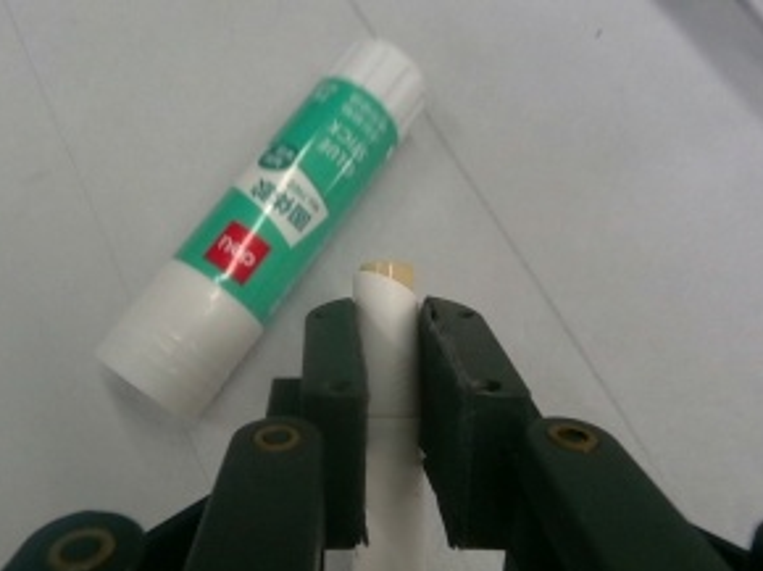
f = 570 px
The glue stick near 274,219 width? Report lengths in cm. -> 2.3
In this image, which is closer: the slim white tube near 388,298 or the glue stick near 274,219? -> slim white tube
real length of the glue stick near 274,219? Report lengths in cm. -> 9.6
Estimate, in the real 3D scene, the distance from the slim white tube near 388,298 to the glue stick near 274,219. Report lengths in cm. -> 3.8
